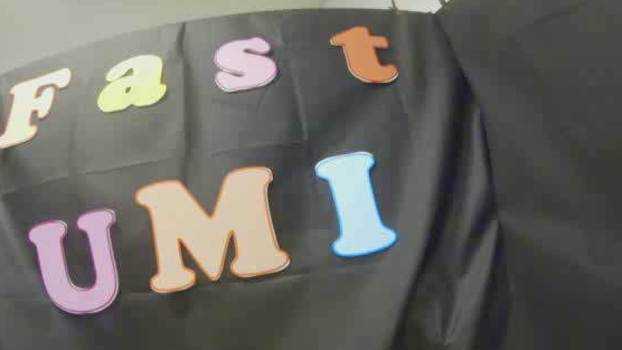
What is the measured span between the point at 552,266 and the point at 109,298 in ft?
3.79

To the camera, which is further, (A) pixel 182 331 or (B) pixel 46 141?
(B) pixel 46 141

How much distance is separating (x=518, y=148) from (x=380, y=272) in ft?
1.76

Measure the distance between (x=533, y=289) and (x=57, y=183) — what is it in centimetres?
138.4

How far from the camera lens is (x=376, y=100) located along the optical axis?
1.11 metres

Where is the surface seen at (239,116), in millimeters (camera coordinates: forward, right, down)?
(1068, -205, -204)

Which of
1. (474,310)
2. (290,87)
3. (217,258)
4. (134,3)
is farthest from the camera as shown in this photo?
(134,3)

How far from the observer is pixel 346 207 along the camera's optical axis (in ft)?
3.14

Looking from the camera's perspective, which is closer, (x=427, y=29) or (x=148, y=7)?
(x=427, y=29)

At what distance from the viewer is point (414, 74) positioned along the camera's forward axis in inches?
44.42

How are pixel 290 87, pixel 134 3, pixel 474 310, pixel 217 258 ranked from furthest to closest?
pixel 134 3, pixel 290 87, pixel 217 258, pixel 474 310

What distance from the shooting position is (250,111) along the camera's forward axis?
107.7cm

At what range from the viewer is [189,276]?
880mm

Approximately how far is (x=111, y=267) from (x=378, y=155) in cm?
82.5

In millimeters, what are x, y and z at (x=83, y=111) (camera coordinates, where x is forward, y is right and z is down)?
(1050, -743, -289)

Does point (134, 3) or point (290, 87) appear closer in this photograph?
point (290, 87)

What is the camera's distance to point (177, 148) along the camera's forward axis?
1017mm

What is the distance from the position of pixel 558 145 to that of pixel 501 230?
310mm

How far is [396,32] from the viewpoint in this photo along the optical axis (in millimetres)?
1222

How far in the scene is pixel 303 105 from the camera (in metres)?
1.09

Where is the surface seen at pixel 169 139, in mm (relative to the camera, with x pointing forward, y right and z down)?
(1027, -410, -136)

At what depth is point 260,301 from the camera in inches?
34.00

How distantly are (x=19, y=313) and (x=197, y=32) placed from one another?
1.23m
